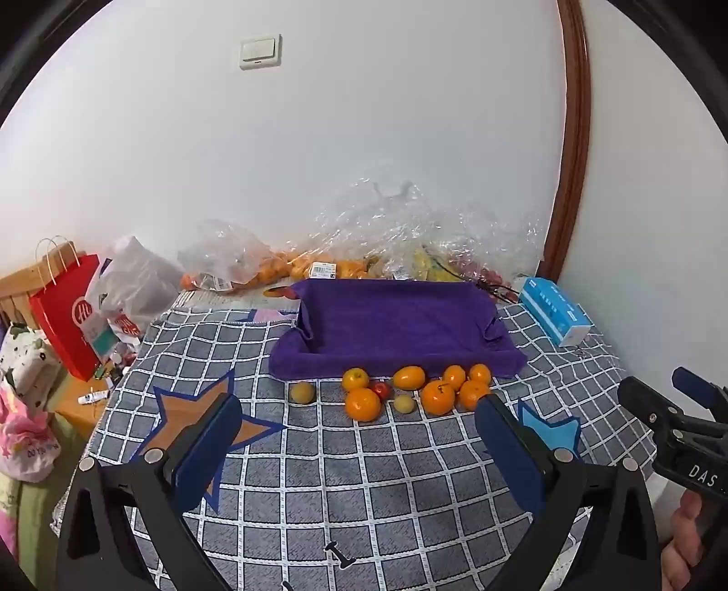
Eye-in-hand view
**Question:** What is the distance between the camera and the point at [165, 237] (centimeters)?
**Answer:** 55.9 cm

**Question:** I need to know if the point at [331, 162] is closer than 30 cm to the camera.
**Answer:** no

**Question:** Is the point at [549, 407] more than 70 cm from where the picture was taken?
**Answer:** no

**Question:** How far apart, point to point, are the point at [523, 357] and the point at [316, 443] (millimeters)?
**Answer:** 339 mm

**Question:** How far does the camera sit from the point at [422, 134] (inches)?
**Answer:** 20.0 in

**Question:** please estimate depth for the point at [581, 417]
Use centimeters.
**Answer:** 29.3 cm

